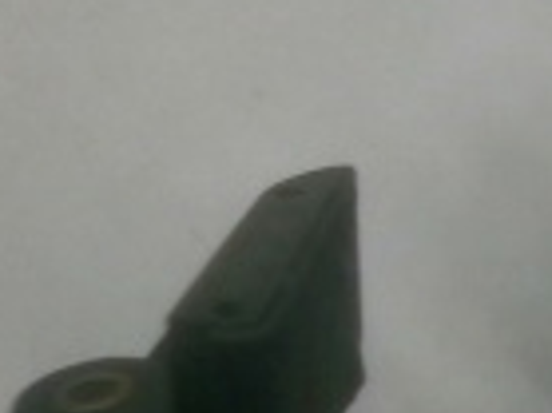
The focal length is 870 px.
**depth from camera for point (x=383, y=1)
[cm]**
15.1 centimetres

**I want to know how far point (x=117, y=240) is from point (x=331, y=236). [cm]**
7.3 centimetres

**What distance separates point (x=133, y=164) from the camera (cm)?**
15.6 centimetres

